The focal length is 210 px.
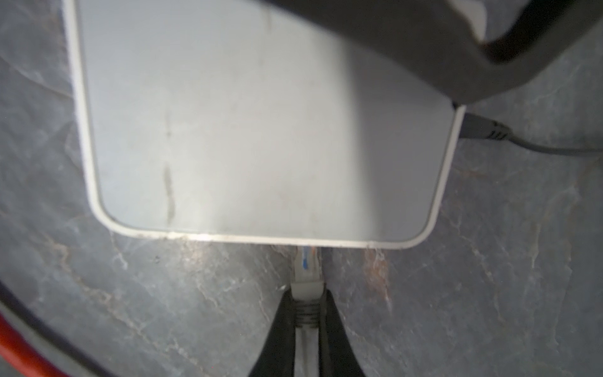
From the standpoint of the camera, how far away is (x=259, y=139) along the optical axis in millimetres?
62

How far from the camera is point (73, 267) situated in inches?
3.40

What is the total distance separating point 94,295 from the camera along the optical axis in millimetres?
90

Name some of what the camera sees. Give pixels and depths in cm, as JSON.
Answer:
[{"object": "plug", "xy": [305, 284], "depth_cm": 8.6}, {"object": "switch", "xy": [261, 130], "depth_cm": 6.1}]

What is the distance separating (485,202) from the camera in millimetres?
97

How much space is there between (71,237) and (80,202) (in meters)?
0.015

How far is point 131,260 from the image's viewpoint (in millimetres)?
88

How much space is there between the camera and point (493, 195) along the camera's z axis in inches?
3.80

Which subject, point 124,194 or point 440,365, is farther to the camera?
point 440,365

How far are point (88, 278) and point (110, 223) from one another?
39 millimetres

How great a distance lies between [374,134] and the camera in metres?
0.063

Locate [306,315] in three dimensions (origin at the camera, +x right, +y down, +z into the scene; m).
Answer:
(0.002, 0.046, 0.084)

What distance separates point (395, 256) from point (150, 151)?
103 millimetres

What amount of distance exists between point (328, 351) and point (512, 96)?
0.114 m

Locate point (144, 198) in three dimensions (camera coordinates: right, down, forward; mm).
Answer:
(-48, 3, 66)

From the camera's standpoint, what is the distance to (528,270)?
11.1cm

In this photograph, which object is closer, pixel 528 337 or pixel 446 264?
pixel 446 264
